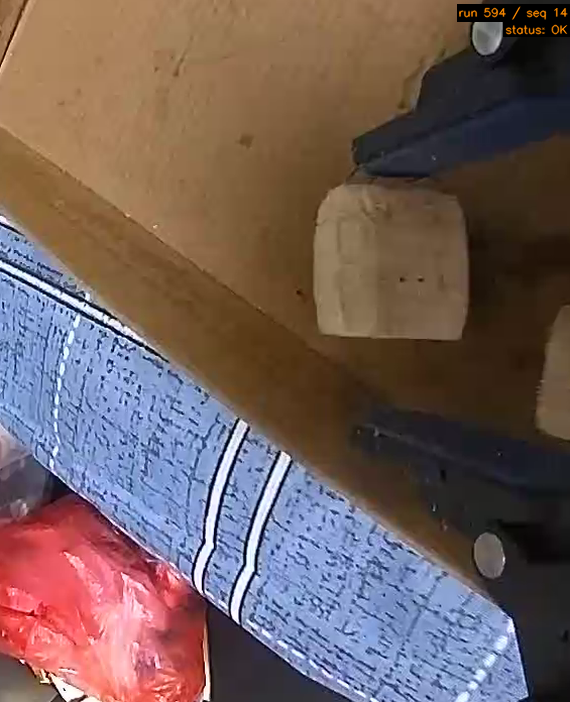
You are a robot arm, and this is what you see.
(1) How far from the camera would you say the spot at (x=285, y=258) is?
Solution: Depth: 161 mm.
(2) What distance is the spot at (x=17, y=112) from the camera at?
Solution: It's about 211 mm away.
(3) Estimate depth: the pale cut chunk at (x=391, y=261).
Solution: Roughly 116 mm from the viewpoint.
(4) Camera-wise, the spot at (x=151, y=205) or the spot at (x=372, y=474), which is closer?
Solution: the spot at (x=372, y=474)
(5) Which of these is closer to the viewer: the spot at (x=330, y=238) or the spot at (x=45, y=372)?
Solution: The spot at (x=330, y=238) sits closer.
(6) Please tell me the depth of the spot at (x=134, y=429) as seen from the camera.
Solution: Roughly 184 mm from the viewpoint.
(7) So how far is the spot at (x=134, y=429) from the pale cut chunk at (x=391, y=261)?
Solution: Roughly 103 mm in a straight line.
